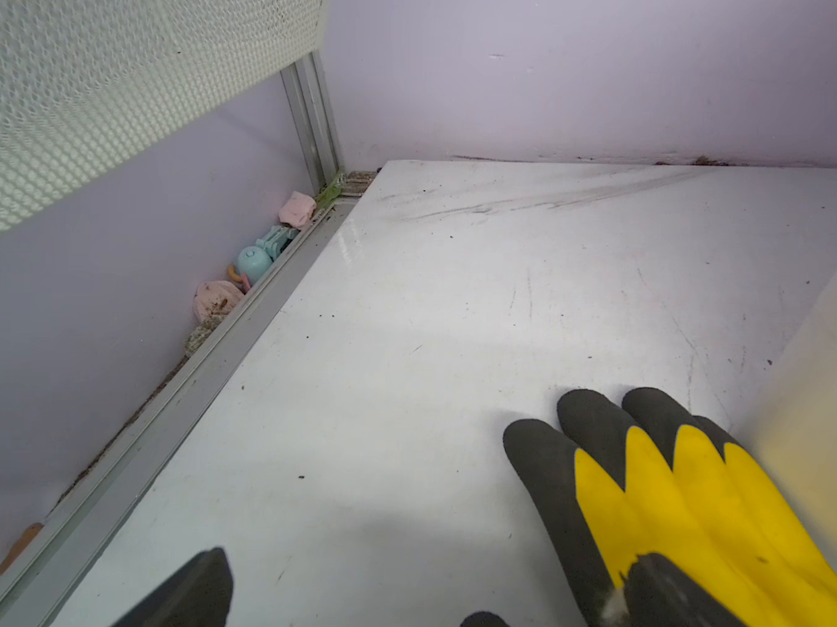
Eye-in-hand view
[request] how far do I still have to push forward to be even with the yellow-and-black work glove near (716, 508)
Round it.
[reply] Approximately 0.05 metres
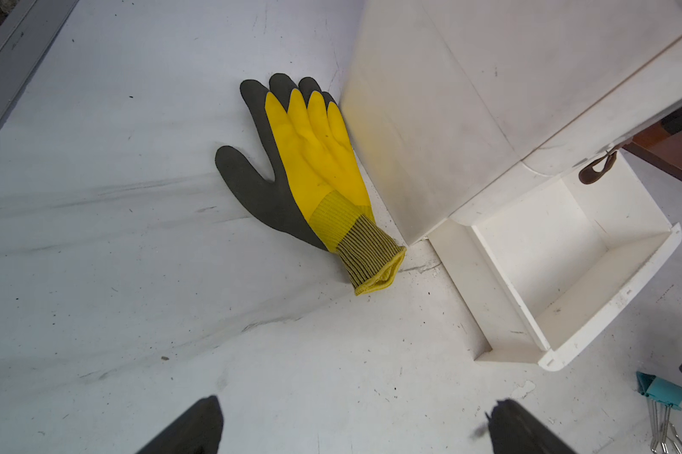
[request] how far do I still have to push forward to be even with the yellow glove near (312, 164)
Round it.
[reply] Approximately 0.22 metres
